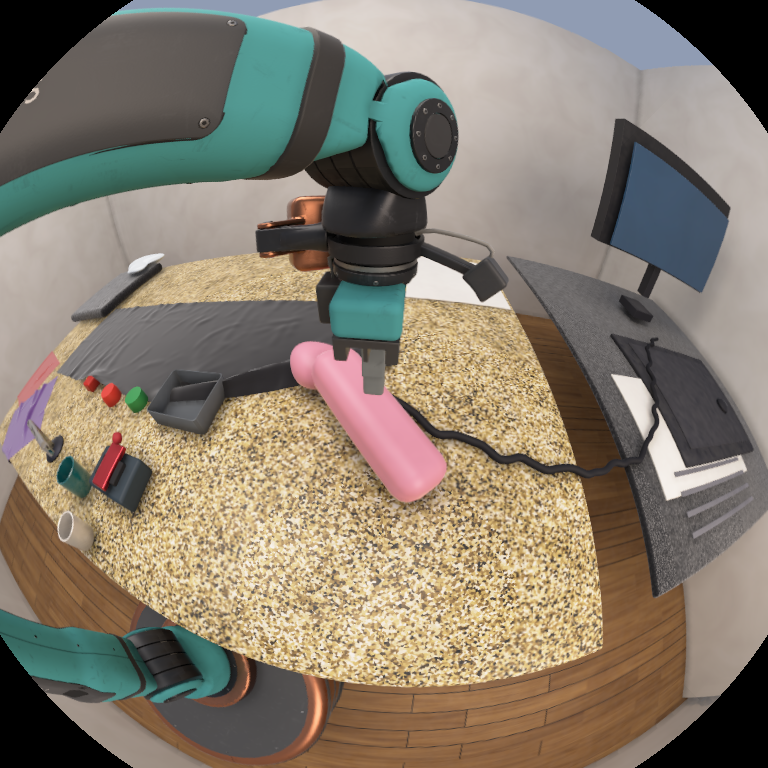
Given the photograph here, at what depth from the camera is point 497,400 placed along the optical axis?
21.70 inches

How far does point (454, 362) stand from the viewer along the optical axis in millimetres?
631

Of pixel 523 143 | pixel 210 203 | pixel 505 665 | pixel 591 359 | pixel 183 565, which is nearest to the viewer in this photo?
pixel 505 665

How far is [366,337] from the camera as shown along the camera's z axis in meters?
0.179

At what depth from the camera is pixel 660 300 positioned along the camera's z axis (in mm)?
1112

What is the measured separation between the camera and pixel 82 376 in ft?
1.812

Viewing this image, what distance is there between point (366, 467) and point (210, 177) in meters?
0.432

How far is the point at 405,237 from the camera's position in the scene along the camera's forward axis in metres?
0.163

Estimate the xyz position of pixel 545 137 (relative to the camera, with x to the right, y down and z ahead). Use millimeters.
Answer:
(1120, -1709, 1130)

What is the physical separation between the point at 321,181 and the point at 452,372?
0.512 metres

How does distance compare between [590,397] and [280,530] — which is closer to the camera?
[280,530]

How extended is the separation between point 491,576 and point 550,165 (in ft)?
7.603

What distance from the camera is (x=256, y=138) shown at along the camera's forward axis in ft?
0.210

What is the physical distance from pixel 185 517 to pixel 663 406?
3.887 ft

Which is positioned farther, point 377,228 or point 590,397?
point 590,397

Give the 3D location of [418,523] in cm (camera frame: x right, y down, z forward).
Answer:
(5.2, 20.9, 37.7)

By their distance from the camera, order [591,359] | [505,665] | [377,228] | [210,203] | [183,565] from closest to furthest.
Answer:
[377,228], [505,665], [183,565], [591,359], [210,203]

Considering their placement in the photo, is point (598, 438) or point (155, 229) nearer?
point (598, 438)

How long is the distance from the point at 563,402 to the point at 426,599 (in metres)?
1.632

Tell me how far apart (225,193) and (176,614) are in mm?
2548

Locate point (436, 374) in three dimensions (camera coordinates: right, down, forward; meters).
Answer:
(0.116, -0.021, 0.601)

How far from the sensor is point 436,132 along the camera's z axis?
103 millimetres

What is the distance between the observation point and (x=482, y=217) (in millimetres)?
1687
